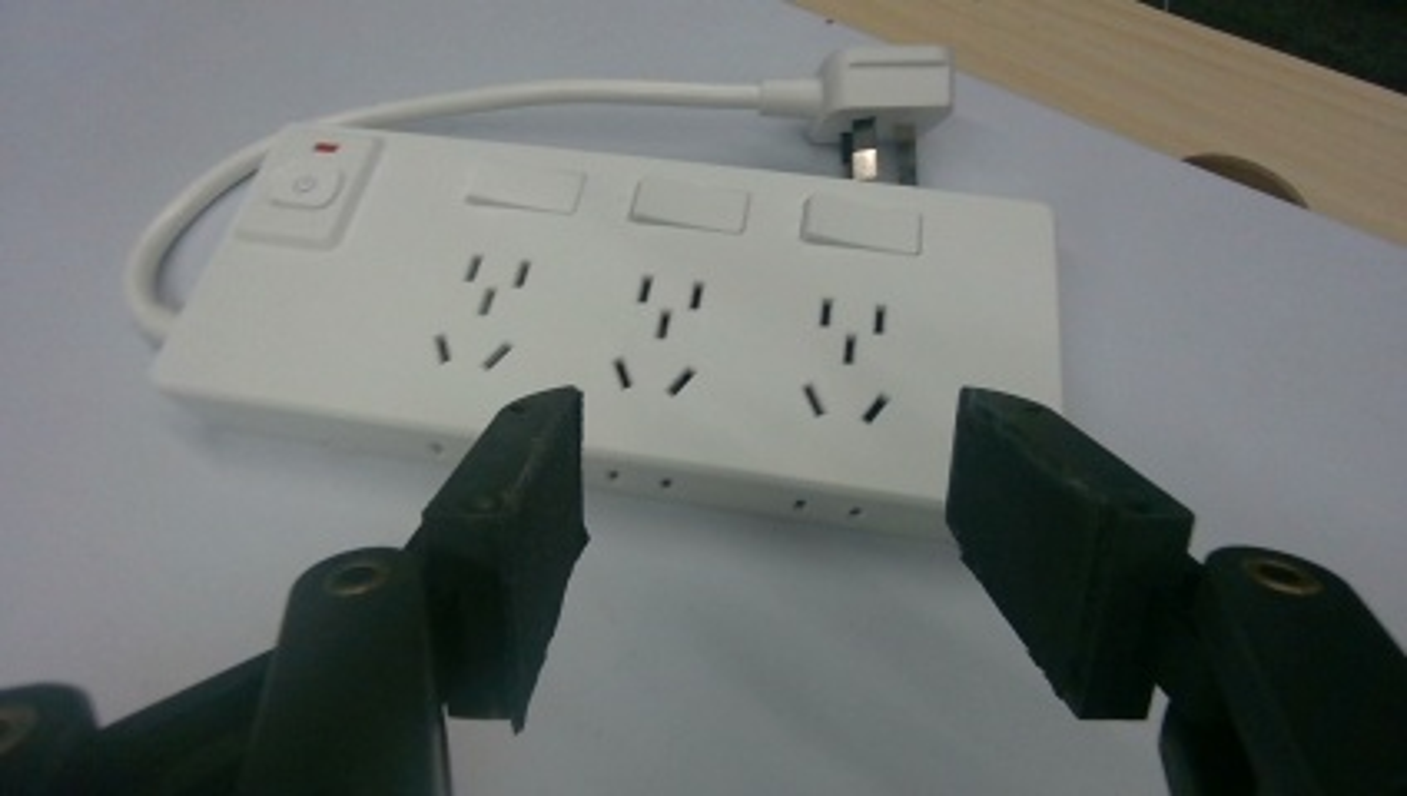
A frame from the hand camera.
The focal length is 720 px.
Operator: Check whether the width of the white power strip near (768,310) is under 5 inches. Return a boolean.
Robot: True
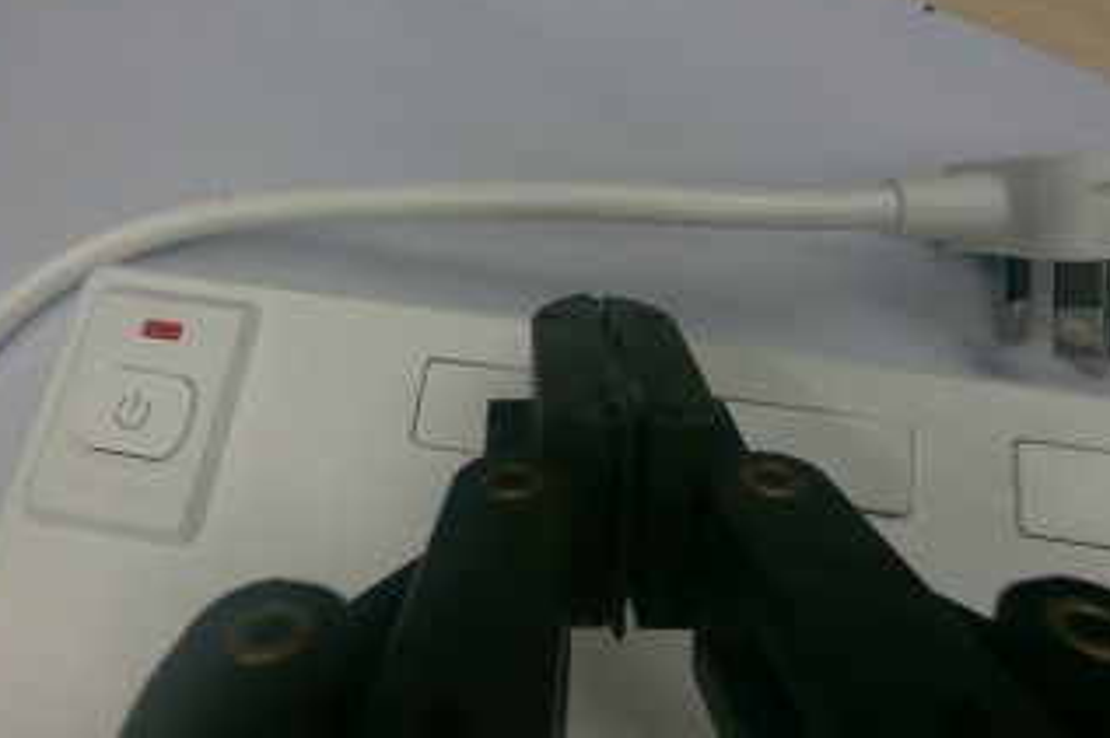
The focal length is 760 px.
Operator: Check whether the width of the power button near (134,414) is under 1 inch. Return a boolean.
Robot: True
